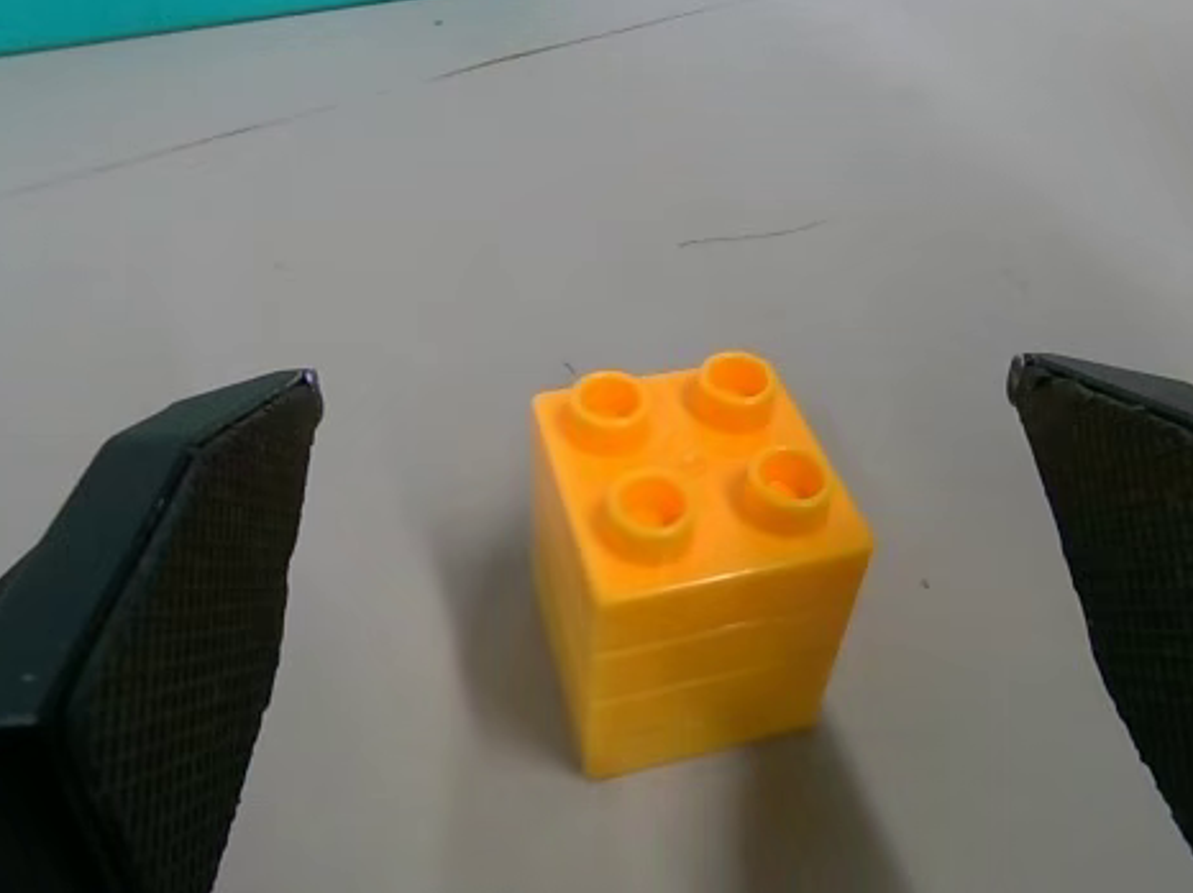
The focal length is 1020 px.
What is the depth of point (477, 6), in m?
0.315
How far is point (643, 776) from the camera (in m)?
0.125
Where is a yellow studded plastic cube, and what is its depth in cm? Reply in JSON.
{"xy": [702, 541], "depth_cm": 10.9}
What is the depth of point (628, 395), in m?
0.122
